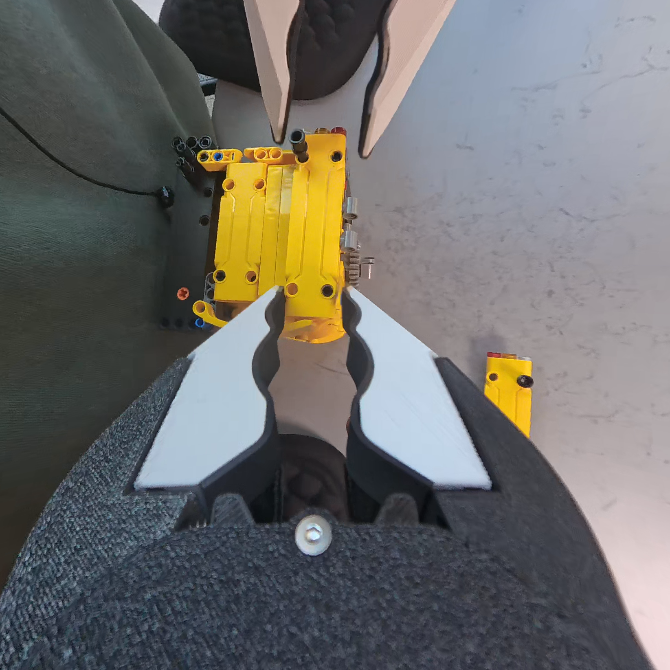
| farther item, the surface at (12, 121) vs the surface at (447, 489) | The surface at (12, 121) |
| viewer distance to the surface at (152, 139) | 6.8 inches |
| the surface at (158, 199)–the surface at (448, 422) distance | 7.2 inches |
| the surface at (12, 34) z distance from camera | 4.1 inches |
